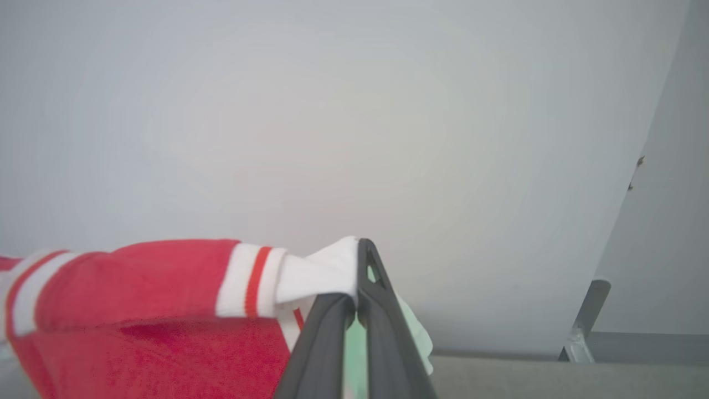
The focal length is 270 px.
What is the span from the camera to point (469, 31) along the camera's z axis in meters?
0.24

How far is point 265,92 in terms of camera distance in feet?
1.01

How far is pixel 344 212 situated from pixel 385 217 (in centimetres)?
5.5

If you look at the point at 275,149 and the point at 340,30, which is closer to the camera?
the point at 340,30

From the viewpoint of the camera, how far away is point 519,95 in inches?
10.52

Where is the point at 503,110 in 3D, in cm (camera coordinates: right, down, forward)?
(15.4, -9.0, 27.8)

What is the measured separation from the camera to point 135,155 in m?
0.38

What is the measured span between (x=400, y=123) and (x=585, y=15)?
0.602ft

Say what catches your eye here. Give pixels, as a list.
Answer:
- grey post (587, 316)
- garment (144, 310)

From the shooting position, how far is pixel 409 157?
32.0 centimetres

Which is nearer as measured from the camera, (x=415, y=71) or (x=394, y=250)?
(x=415, y=71)

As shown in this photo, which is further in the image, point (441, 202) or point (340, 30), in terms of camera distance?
point (441, 202)

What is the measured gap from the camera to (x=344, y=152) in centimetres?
33.0

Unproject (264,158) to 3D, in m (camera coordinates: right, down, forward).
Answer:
(-0.113, -0.052, 0.349)

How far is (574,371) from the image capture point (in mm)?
276

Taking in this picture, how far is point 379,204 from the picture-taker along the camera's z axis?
35.6cm

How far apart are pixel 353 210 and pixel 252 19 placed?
0.786 feet

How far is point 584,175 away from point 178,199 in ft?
1.74
